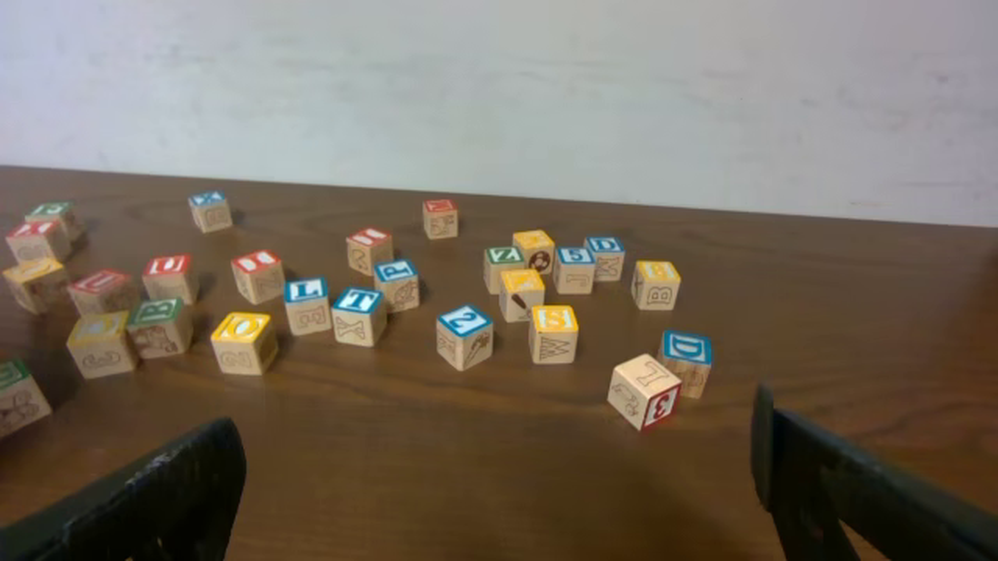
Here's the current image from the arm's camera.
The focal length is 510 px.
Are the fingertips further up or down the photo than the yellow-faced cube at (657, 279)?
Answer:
Down.
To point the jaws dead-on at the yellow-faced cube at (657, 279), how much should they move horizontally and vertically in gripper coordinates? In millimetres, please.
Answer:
Right: 128 mm; down: 98 mm.
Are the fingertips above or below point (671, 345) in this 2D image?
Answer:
Below.
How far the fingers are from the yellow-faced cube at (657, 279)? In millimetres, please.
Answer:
339 mm.
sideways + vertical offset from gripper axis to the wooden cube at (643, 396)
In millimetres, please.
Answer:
Right: 87 mm; down: 117 mm.
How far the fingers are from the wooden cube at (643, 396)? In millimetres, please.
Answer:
227 mm.
